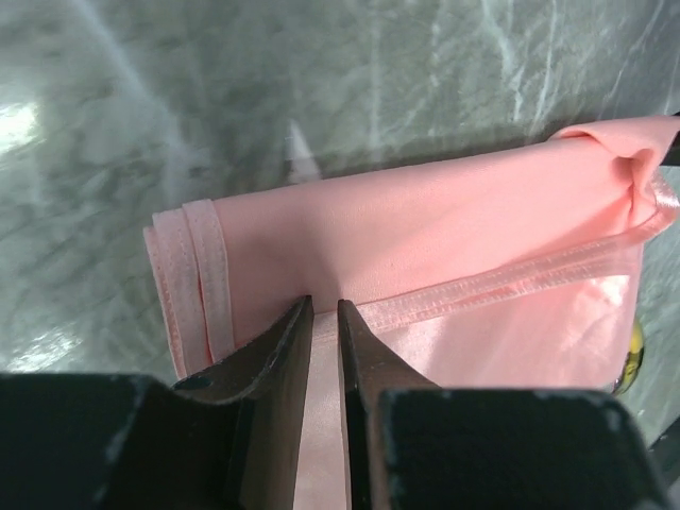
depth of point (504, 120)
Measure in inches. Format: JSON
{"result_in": 6.7}
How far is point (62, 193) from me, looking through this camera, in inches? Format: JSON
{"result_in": 4.2}
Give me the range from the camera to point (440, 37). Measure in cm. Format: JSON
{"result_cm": 14.4}
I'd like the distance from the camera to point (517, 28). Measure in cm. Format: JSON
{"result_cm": 15.8}
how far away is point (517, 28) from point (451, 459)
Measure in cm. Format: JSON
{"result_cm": 17.5}
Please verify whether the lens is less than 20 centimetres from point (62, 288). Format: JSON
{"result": true}
